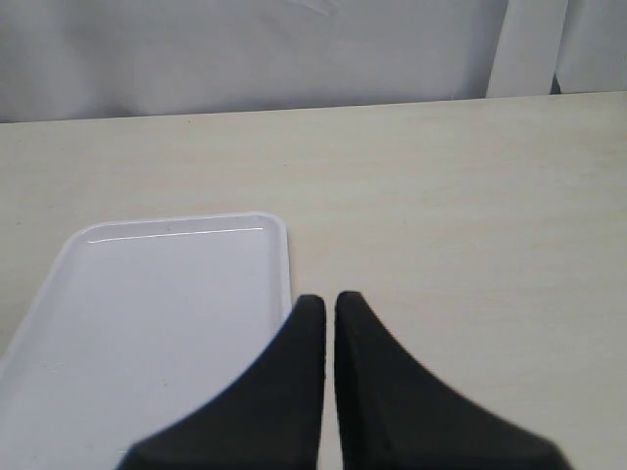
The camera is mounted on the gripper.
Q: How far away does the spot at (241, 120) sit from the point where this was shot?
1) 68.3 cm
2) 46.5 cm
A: 1
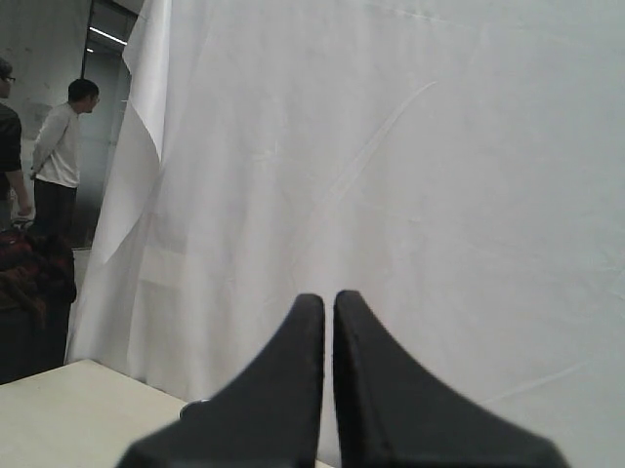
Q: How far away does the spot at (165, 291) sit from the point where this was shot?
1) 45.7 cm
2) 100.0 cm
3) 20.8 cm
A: 2
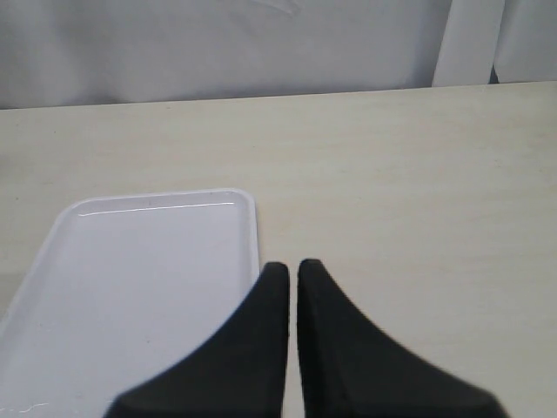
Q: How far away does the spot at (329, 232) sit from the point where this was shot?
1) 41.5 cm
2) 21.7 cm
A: 1
